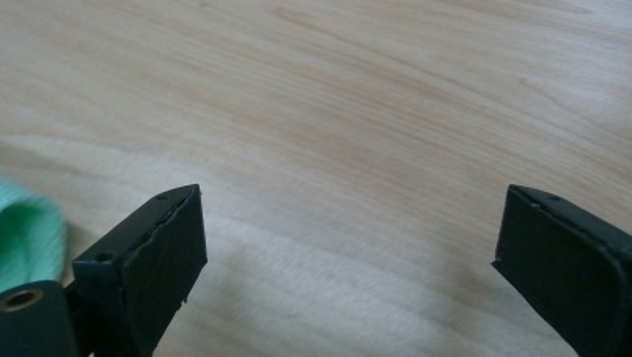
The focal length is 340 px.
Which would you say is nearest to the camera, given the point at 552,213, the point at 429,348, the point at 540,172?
the point at 552,213

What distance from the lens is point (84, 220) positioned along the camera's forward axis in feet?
0.388

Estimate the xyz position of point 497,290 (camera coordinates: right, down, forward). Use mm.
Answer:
(57, 35, 106)

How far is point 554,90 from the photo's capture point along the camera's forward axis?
14.0 cm

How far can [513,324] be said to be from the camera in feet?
0.332

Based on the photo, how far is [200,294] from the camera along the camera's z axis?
10.7 centimetres

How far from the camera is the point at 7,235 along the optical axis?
0.327 ft

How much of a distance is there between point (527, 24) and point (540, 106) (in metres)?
0.048

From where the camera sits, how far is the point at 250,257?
11.2 cm

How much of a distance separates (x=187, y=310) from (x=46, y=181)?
0.074 meters

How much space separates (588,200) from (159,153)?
0.157m

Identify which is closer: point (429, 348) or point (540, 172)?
point (429, 348)

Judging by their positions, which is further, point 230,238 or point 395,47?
point 395,47

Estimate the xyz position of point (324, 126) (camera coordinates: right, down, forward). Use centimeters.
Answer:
(0.3, -2.0, 13.3)

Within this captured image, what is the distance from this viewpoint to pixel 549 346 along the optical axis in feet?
0.323

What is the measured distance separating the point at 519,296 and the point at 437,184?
0.142 ft

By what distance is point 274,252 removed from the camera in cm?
11.2

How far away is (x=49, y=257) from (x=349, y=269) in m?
0.092

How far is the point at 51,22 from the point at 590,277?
223mm

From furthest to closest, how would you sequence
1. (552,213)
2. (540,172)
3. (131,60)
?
(131,60)
(540,172)
(552,213)

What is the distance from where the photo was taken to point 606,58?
14.7 cm

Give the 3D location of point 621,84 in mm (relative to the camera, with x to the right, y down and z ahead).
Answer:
(129, -40, 141)

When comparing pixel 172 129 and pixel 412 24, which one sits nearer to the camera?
pixel 172 129
